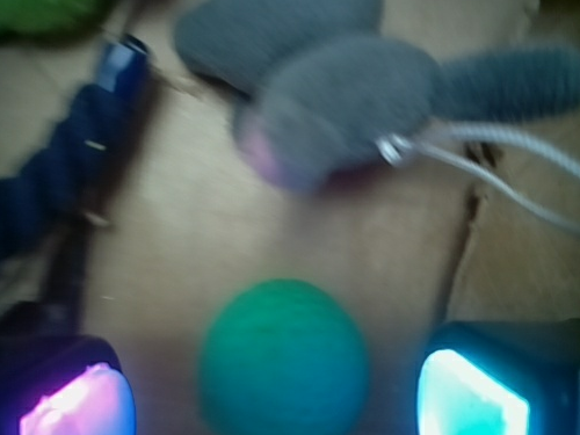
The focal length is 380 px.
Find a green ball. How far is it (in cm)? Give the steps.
Pixel: (284, 357)
Opposite edges: (209, 334), (361, 410)
Apparent size = √((361 - 209)² + (410 - 334)²) = 170 px
Actual size ≈ 3.7 cm
Depth = focal length · actual size / apparent size = 380 · 3.7 / 170 = 8.3 cm
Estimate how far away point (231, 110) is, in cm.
10.7
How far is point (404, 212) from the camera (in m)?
0.11
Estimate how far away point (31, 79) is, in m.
0.11
